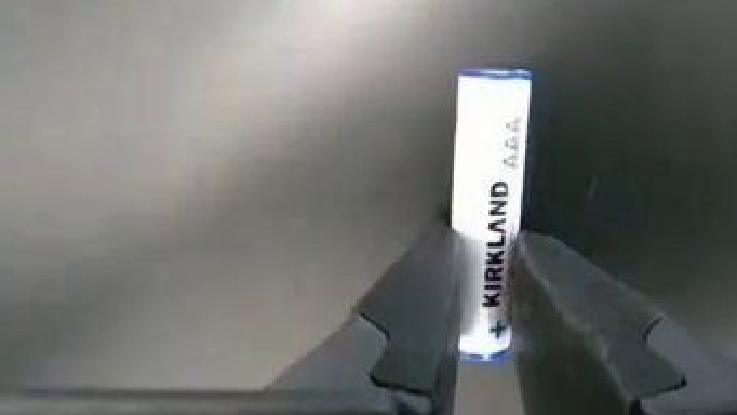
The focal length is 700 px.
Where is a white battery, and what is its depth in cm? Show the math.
Position in the image: (493, 89)
Endpoints: (477, 360), (495, 71)
Size in the image = √((495 - 477)² + (360 - 71)²) = 290 px
Actual size ≈ 4.1 cm
Depth = focal length × actual size / size in the image = 700 × 4.1 / 290 = 9.9 cm
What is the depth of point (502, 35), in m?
0.099
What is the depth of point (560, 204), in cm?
10.4
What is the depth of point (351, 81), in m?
0.103
